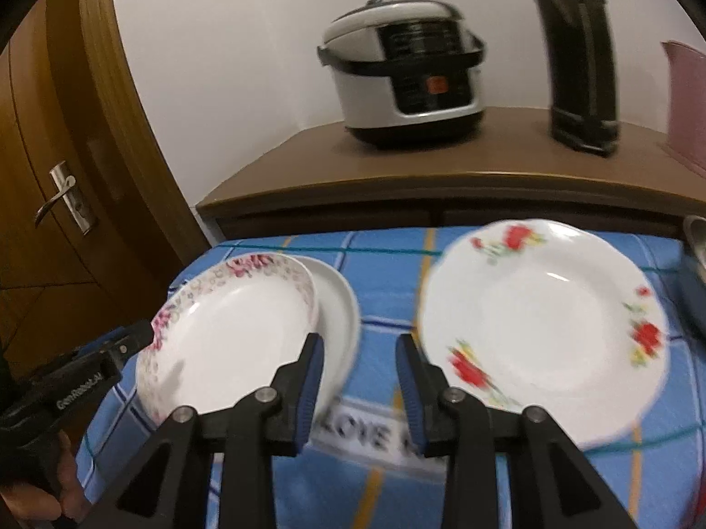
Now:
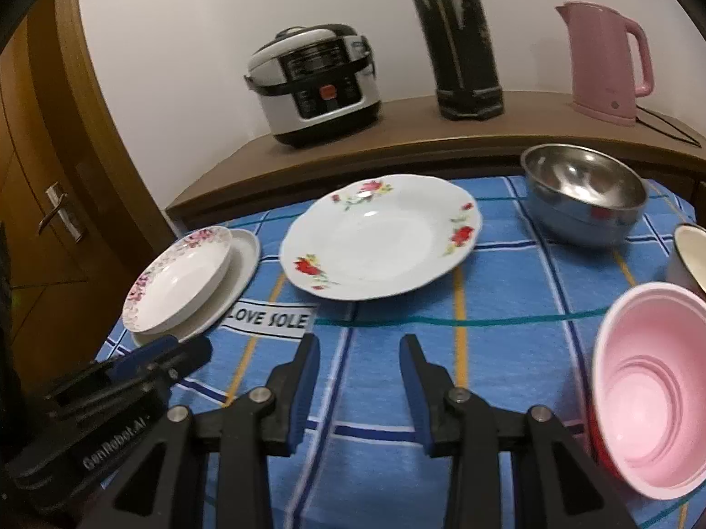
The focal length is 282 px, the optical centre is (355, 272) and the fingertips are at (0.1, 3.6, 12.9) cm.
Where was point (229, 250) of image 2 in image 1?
[314, 303]
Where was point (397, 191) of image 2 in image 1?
[552, 246]
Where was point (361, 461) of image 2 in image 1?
out of view
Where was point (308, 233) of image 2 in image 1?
[452, 299]
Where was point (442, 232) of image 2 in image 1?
[617, 321]
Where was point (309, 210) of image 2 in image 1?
[445, 257]
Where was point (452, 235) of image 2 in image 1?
[632, 330]
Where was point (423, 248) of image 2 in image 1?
[600, 344]
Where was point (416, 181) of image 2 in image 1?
[574, 236]
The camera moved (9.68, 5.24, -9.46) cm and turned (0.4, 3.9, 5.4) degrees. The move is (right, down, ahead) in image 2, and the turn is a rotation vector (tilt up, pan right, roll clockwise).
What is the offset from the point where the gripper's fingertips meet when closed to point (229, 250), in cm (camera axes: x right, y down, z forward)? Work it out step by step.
In image 1: (314, 303)
Lens distortion: too large to triangulate
Depth: about 27.0 cm
Right of the camera: about -13.0 cm
Down from the camera: about -2.2 cm
From the fingertips = (right, down, depth) - fingertips = (-13.0, -2.2, 27.0) - (0.1, 3.6, 12.9) = (-13.1, -5.8, 14.1) cm
Between the fingers? no
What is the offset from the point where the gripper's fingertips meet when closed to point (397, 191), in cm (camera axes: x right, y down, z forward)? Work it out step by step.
In image 1: (552, 246)
Lens distortion: too large to triangulate
Depth: about 28.9 cm
Right of the camera: about 4.5 cm
Down from the camera: about -8.6 cm
From the fingertips = (right, down, depth) - fingertips = (4.5, -8.6, 28.9) - (0.1, 3.6, 12.9) = (4.4, -12.2, 16.0) cm
Between the fingers? no
